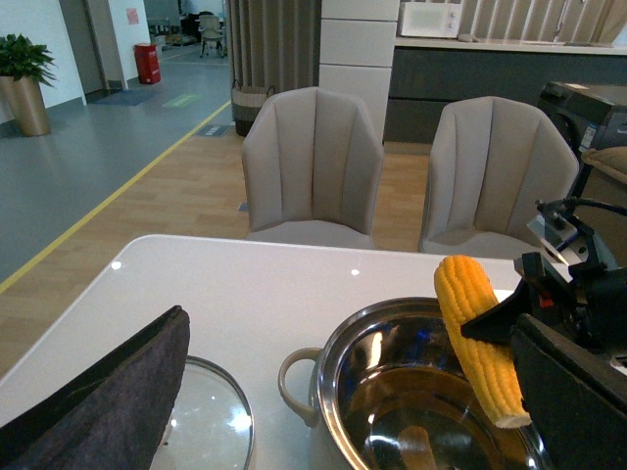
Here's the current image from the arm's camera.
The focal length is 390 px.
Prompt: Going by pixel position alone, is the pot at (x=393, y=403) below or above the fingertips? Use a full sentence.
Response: The pot at (x=393, y=403) appears below the fingertips in the image.

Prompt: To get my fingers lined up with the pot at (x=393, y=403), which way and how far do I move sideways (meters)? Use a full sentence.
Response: Lining my fingers up with the pot at (x=393, y=403) takes a sideways move of 0.080 m to the right.

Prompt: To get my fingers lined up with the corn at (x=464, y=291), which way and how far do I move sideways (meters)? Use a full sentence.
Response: Lining my fingers up with the corn at (x=464, y=291) takes a sideways move of 0.119 m to the right.

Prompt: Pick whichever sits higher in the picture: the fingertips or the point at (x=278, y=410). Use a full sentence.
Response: In the picture, the fingertips appear higher than the point at (x=278, y=410).

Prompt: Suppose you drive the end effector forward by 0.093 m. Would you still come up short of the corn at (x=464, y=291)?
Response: yes

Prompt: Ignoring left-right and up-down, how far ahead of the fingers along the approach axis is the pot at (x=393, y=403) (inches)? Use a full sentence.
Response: The along-axis distance from the fingertips to the pot at (x=393, y=403) works out to 8.0 in.

